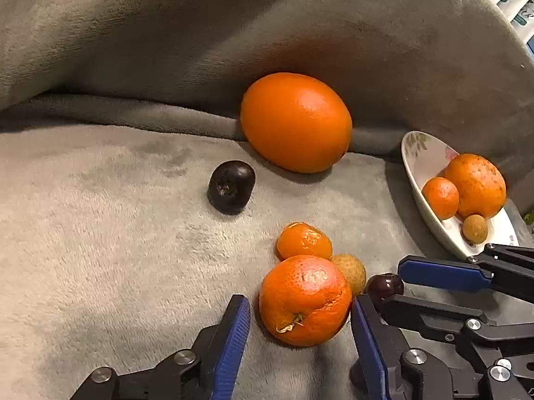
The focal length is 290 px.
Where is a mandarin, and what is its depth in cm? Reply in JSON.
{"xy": [305, 300], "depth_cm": 11.1}
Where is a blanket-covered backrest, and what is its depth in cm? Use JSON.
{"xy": [212, 10], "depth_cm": 11.8}
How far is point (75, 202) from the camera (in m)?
0.113
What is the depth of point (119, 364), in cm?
8.9
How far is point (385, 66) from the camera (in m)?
0.176
